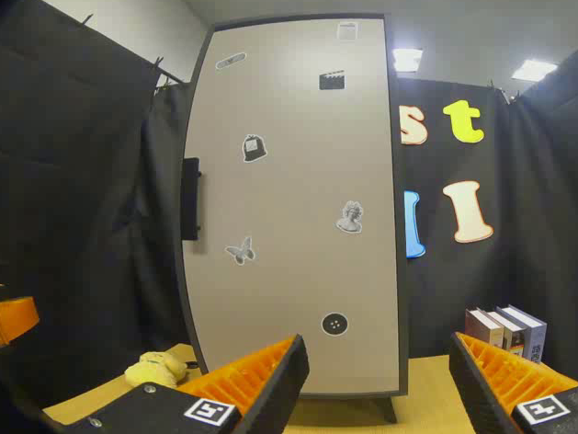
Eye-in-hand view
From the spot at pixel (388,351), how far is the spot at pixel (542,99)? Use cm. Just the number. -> 124.5
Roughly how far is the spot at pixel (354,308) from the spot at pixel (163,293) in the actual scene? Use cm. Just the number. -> 106.5
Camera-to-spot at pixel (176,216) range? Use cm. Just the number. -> 47.6
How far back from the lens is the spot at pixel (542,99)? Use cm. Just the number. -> 78.9
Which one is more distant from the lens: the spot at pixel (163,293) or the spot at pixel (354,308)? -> spot at pixel (163,293)
